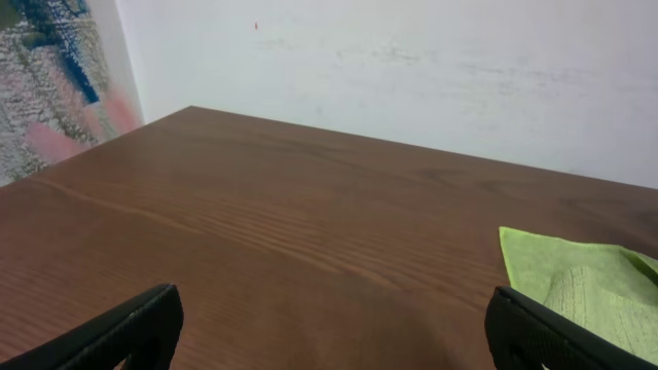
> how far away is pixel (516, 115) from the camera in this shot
~56.7 cm
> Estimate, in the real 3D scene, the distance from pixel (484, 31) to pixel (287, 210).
~42.2 cm
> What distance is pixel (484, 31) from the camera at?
~52.9 cm
